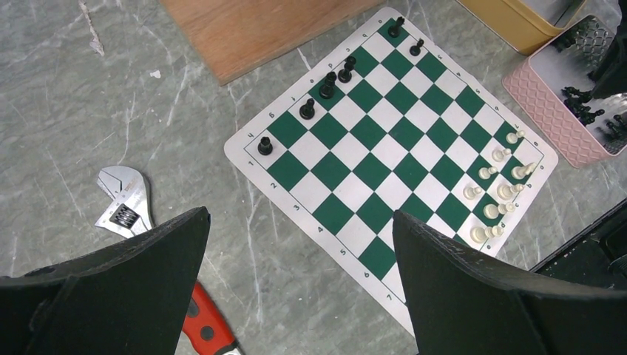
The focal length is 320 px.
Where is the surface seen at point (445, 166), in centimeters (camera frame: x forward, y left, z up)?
(41.8, -17.4, 1.8)

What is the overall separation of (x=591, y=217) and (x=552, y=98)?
17.5 cm

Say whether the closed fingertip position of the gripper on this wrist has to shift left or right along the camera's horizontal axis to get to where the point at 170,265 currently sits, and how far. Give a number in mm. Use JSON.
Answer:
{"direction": "left", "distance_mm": 43}

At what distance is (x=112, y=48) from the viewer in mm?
385

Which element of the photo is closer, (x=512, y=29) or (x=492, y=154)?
(x=492, y=154)

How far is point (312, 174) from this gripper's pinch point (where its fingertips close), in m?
0.237

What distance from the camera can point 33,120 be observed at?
0.349 meters

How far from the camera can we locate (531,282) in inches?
2.72

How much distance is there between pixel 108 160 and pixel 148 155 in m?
0.043

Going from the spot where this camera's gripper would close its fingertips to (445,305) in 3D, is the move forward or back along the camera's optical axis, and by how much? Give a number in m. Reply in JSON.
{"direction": "back", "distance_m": 0.059}

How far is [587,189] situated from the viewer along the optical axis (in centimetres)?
45.0

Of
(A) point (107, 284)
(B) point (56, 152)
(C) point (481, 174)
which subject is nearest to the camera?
(A) point (107, 284)

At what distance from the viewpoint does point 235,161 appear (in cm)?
37.4

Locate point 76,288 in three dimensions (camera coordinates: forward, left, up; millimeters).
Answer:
(66, 50, -23)

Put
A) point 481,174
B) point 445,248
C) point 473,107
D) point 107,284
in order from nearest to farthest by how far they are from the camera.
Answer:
point 107,284 → point 445,248 → point 481,174 → point 473,107

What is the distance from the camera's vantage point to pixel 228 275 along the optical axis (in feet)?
1.124

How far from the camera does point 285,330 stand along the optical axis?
33.8 cm

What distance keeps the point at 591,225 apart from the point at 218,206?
501 mm

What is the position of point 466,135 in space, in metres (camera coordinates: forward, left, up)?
(0.436, -0.212, 0.060)

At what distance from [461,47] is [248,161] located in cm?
36.4

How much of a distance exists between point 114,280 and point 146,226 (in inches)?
11.12

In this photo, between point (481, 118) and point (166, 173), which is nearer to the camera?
point (166, 173)

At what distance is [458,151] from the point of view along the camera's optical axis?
16.84 inches

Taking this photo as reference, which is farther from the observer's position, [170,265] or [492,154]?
[492,154]

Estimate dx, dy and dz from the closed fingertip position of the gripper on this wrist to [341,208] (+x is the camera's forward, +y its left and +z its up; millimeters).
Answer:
(231, -41, -17)

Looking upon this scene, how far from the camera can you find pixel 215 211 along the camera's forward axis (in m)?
0.357

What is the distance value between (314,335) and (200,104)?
29.6cm
